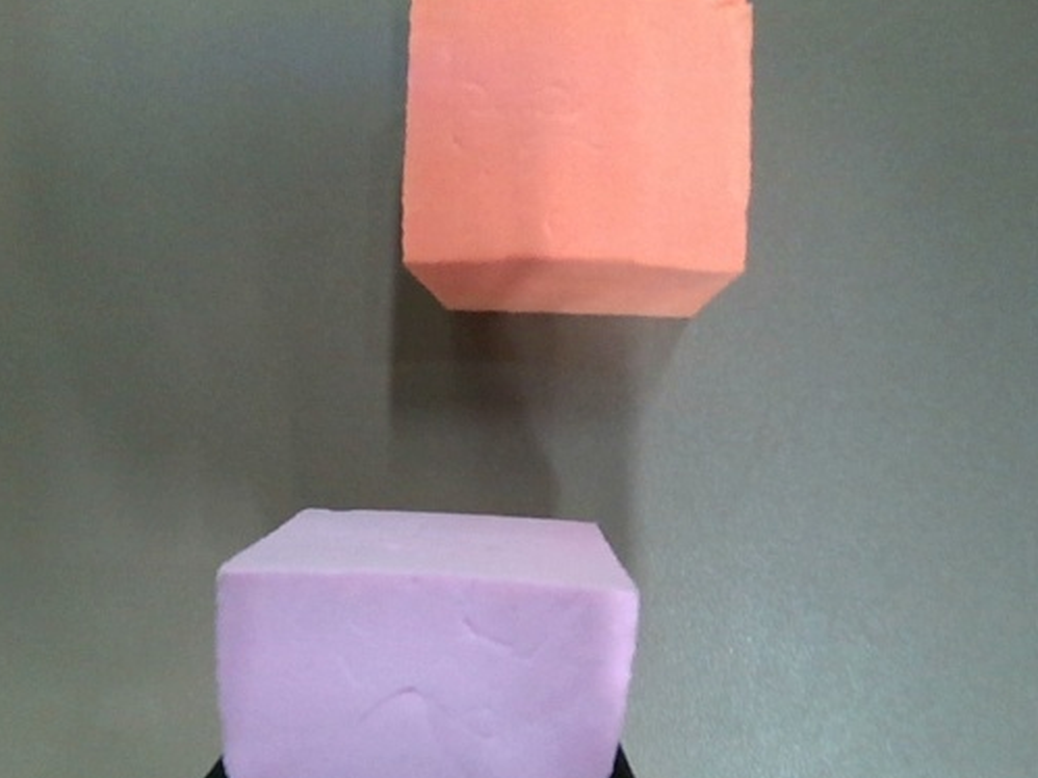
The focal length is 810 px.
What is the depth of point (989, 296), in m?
0.191
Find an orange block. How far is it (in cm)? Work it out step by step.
Location: (577, 130)
Edge pixels: (407, 126), (750, 131)
Size in pixels = sqrt((750 - 407)^2 + (131 - 126)^2) = 343 px
Actual size ≈ 6.2 cm
Distance from the camera = focal length * actual size / size in pixels = 810 * 6.2 / 343 = 14.6 cm
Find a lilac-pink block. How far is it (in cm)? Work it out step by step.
Location: (425, 666)
Edge pixels: (223, 725), (620, 725)
Size in pixels = 620 - 223 = 397 px
Actual size ≈ 5.6 cm
Distance from the camera = focal length * actual size / size in pixels = 810 * 5.6 / 397 = 11.4 cm
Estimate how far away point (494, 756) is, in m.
0.113
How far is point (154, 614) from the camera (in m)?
0.217
